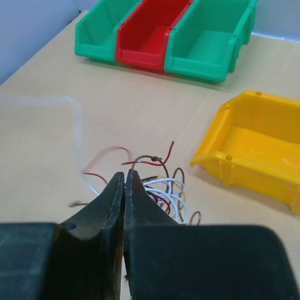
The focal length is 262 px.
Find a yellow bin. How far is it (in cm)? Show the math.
Pixel: (293, 103)
Opposite edges: (265, 195), (285, 98)
Span in the image = √((285 − 265)² + (195 − 98)²) = 99 px
True span ≈ 12.9 cm
Distance = focal length × true span ÷ span in the image = 262 × 12.9 ÷ 99 = 34.1 cm
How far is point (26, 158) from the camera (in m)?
0.504
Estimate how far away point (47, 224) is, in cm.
3.4
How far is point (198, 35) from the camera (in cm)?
57.4
